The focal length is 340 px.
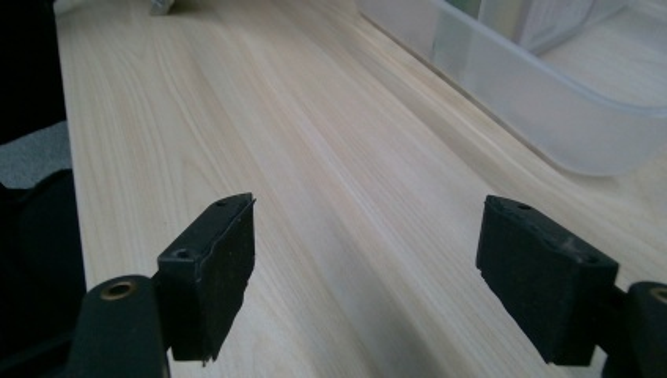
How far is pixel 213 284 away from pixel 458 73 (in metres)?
0.17

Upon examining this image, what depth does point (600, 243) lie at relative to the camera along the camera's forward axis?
0.14m

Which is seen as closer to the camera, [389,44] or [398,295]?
[398,295]

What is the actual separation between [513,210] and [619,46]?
0.18 m

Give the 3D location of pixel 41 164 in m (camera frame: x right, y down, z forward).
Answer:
(-1.009, -0.084, 1.175)

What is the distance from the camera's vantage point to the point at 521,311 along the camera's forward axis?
80 mm

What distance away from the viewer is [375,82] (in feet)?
0.71

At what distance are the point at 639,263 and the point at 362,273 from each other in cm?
10.8

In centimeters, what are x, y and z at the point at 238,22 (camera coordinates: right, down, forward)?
(-8.1, -14.1, 29.0)

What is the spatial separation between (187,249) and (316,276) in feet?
0.30

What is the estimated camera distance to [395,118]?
0.20 metres

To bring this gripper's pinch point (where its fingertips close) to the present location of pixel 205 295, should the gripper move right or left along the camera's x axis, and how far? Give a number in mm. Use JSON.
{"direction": "left", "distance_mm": 34}

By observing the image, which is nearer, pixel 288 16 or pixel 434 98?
pixel 434 98

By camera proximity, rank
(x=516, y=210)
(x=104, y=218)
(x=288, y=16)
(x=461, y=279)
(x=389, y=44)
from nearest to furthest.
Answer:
(x=516, y=210) → (x=461, y=279) → (x=104, y=218) → (x=389, y=44) → (x=288, y=16)

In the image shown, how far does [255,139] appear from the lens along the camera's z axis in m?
0.21

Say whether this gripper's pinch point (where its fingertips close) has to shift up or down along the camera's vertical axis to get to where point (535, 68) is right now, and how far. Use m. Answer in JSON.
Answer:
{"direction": "up", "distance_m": 0.054}

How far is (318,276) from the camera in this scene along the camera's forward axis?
0.15 meters

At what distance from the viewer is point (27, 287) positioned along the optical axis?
267mm

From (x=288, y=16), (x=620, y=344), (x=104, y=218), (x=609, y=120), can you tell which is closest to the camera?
(x=620, y=344)

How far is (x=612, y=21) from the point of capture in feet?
0.68

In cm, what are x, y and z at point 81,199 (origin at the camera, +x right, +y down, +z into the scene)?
(-15.3, 0.6, 20.5)

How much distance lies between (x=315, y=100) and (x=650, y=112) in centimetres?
16.0

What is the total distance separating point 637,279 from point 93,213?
265 millimetres

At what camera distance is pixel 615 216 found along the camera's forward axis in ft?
0.47

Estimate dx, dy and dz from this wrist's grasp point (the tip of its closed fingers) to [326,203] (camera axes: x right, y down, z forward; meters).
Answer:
(-0.012, 0.001, 0.061)

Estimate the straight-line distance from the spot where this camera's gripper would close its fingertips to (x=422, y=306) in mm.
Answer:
56
